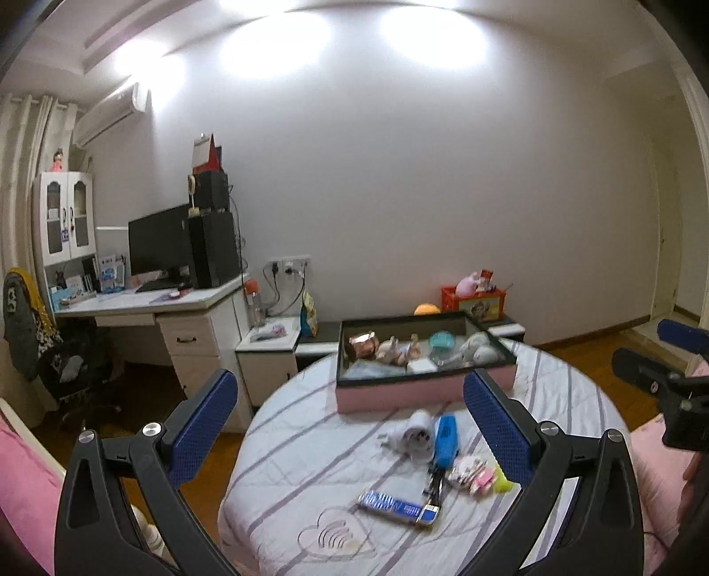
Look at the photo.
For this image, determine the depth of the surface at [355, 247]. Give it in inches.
I'd say 57.0 in.
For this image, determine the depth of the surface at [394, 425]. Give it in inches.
I'd say 12.8 in.
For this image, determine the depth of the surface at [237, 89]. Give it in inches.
I'd say 47.7 in.
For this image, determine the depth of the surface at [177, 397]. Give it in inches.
I'd say 56.9 in.
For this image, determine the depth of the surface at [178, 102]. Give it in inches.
I'd say 47.9 in.
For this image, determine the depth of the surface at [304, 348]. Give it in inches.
I'd say 49.1 in.
